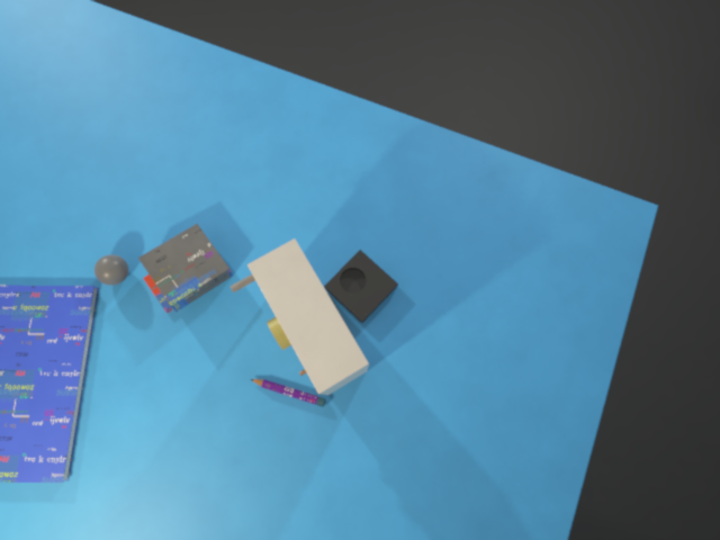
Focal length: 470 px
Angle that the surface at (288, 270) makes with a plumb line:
90 deg
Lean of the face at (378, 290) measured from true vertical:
90 deg
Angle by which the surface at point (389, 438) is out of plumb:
90 deg
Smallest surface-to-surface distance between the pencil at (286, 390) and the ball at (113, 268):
211 mm
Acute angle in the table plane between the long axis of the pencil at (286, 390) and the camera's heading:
72 deg
